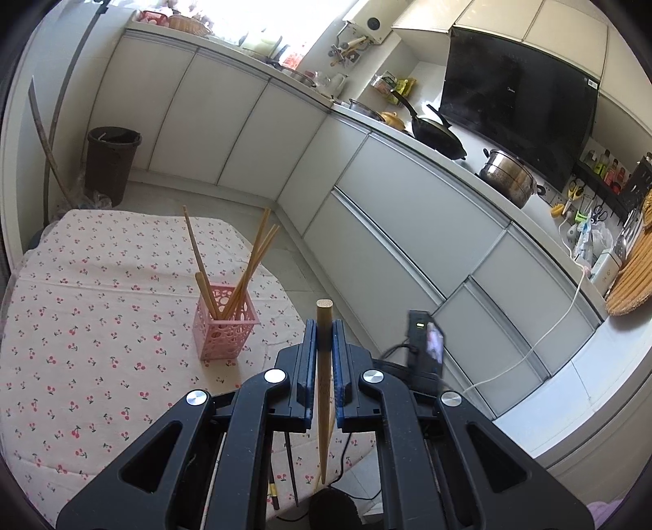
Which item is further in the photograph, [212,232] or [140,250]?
[212,232]

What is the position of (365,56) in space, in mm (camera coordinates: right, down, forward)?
(307, -1613, 1415)

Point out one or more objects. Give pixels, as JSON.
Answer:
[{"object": "cherry-print counter", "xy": [81, 325]}]

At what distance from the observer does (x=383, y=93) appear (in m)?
1.441

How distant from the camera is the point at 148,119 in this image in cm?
78.0

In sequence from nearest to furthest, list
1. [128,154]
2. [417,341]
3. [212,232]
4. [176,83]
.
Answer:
[417,341] < [212,232] < [128,154] < [176,83]

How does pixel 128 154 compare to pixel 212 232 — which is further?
pixel 128 154

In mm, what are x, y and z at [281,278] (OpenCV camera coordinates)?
(-193, 52, 1090)

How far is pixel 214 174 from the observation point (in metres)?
1.186

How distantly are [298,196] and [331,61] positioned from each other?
116.9 centimetres

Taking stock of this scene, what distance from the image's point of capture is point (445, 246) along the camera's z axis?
2.479 feet

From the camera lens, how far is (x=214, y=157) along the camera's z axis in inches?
44.00

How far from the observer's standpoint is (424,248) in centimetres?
81.2

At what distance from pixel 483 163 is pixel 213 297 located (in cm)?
143.1

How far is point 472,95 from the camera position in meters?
1.009

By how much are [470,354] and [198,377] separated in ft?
2.405

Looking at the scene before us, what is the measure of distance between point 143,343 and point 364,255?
0.842m

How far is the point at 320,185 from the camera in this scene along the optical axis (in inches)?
48.41
